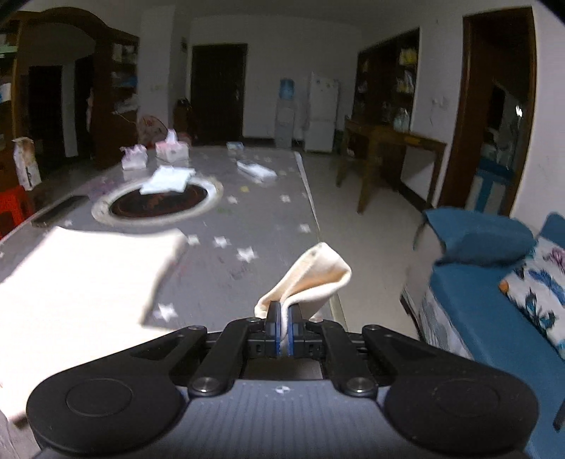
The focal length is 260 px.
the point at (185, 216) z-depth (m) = 0.46
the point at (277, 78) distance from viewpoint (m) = 4.06
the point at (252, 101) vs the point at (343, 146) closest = point at (343, 146)
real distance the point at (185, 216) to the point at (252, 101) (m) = 4.64
